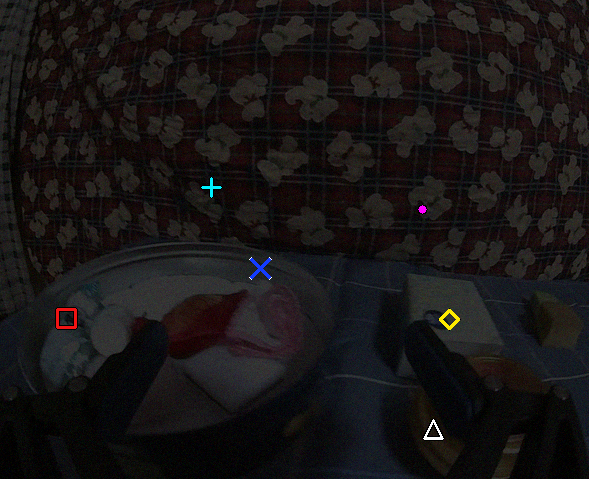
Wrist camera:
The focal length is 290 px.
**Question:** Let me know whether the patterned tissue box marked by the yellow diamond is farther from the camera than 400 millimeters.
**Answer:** No

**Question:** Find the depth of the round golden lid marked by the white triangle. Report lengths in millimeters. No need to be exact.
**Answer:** About 124 millimeters

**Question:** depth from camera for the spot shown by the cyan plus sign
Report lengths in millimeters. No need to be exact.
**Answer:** About 460 millimeters

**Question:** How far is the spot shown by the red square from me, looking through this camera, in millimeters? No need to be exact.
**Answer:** About 170 millimeters

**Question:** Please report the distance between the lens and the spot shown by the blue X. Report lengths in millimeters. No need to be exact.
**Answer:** About 317 millimeters

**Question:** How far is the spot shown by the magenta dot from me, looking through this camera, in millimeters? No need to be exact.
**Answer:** About 423 millimeters

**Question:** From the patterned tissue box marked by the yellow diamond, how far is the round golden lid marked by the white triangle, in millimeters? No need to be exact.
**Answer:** About 118 millimeters

